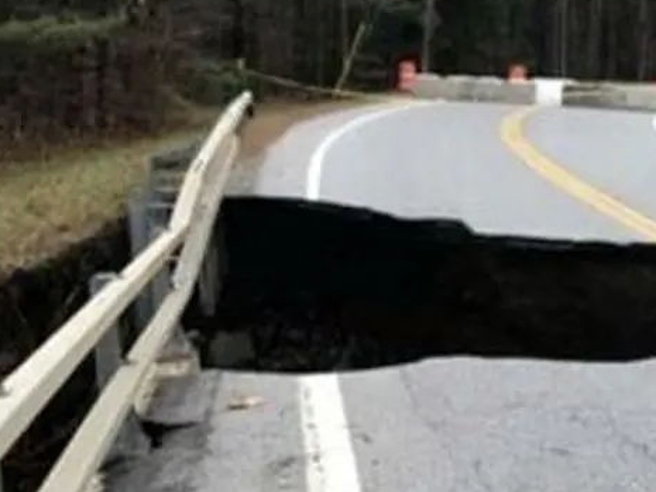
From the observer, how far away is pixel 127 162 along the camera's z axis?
23.7m

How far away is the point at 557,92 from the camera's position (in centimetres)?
4358

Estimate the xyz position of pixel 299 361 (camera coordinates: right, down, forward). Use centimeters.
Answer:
(-20, 85, 1114)

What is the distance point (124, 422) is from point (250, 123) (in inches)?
908

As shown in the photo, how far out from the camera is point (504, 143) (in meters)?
25.0

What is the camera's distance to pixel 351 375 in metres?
8.23

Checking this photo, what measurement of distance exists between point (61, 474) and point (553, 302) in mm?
6999

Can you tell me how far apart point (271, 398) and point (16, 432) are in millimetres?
3631

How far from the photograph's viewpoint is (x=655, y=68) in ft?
218

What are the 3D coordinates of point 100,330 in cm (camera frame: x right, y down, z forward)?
(-86, 32, 589)

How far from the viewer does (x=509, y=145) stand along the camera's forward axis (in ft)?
79.9

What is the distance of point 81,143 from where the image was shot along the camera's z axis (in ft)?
103

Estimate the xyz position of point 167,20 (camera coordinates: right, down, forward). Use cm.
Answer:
(-388, -549, 3774)

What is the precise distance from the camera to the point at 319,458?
6.48 metres

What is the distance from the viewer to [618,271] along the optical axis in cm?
1190

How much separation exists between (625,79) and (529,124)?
3621 cm
